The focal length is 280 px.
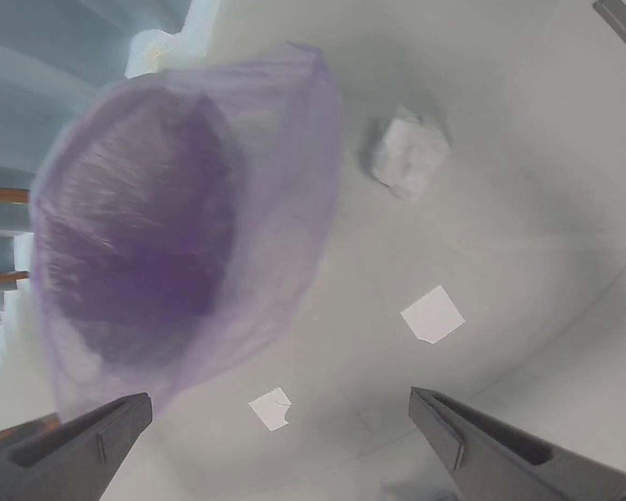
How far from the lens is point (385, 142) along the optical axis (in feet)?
0.89

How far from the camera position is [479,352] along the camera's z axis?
0.34 metres

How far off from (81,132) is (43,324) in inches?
6.43

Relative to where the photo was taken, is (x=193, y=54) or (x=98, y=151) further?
(x=193, y=54)

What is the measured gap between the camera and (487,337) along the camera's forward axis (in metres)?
0.34

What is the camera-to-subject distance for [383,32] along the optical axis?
1.198 ft

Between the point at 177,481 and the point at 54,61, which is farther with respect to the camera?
the point at 177,481

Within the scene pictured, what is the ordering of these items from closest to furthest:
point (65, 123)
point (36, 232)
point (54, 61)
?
point (36, 232), point (54, 61), point (65, 123)

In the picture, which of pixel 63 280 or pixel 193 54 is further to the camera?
pixel 193 54

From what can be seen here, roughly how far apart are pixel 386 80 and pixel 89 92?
488mm

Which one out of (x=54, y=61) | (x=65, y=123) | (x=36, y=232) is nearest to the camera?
(x=36, y=232)

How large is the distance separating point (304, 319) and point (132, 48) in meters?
0.62

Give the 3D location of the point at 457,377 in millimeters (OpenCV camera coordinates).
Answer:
(200, 168, 341)

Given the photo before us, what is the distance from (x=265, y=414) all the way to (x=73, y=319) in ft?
1.04

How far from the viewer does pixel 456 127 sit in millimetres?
347

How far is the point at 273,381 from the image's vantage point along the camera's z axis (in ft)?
1.28

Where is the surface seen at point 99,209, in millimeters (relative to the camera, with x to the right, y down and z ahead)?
(-179, -37, 197)

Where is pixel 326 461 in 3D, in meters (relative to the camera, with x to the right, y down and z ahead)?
(0.029, 0.326, 0.372)

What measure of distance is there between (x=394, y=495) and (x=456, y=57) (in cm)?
66.9

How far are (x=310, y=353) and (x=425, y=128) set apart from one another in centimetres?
31.9

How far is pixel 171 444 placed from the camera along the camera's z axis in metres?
0.43

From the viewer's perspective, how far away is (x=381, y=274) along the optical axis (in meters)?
0.36

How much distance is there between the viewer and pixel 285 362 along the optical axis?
0.39 metres
